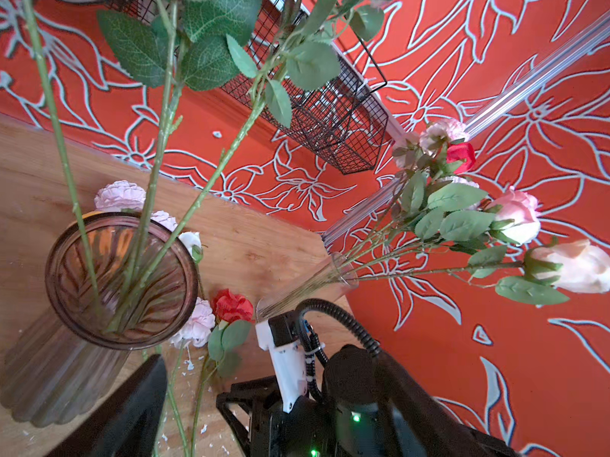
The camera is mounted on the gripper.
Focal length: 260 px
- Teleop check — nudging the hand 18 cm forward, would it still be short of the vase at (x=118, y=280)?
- No.
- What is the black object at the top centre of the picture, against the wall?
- It is a black wire mesh basket.
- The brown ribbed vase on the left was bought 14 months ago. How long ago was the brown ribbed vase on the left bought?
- 14 months ago
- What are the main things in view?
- Vases, artificial-looking flowers, a wire basket, a robot gripper, a wooden surface and a red patterned wall
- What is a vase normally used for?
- It is normally used for holding and displaying flowers.
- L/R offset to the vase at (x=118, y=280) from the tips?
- Looks like 12.2 cm to the left.
